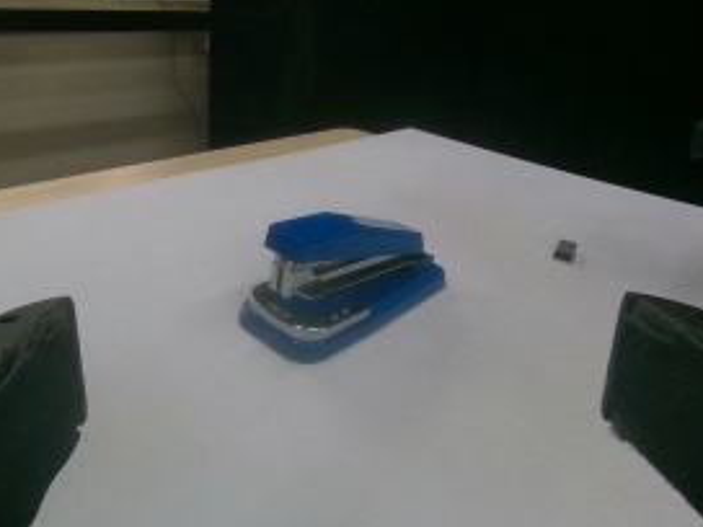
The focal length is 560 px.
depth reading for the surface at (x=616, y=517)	21.5 cm
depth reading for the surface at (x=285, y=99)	143.8 cm
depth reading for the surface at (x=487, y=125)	102.6 cm
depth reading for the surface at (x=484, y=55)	100.9 cm
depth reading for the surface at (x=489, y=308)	34.4 cm
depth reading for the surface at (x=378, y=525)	19.3 cm
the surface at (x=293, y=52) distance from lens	138.1 cm
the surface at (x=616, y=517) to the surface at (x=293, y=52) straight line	133.9 cm
